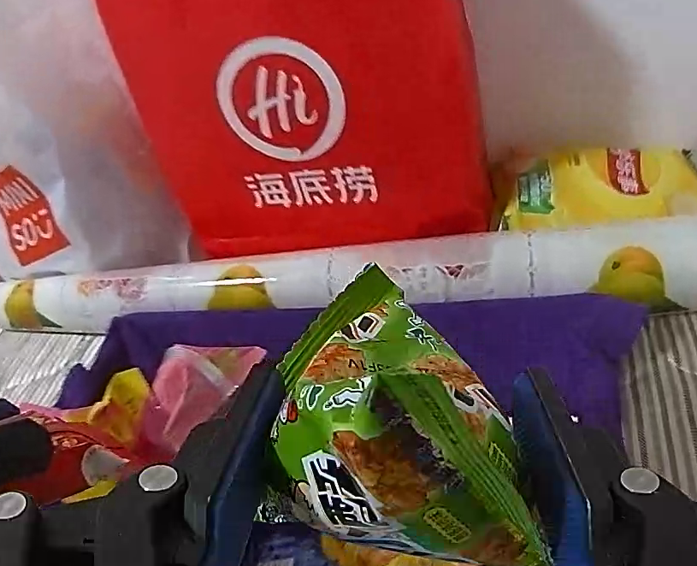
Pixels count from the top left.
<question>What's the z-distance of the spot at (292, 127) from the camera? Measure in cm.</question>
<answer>Maybe 31.7cm.</answer>
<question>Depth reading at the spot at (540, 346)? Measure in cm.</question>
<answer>I'd estimate 27.3cm.</answer>
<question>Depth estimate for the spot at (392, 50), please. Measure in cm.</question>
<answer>Roughly 27.0cm.</answer>
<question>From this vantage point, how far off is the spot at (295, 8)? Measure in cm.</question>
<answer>26.3cm or so.</answer>
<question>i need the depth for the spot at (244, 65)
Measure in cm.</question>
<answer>About 29.4cm.</answer>
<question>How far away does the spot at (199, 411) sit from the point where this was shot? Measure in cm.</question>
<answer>27.5cm from the camera.</answer>
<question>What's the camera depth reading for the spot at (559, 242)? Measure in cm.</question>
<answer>About 28.7cm from the camera.</answer>
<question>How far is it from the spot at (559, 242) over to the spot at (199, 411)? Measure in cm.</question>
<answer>Around 22.4cm.</answer>
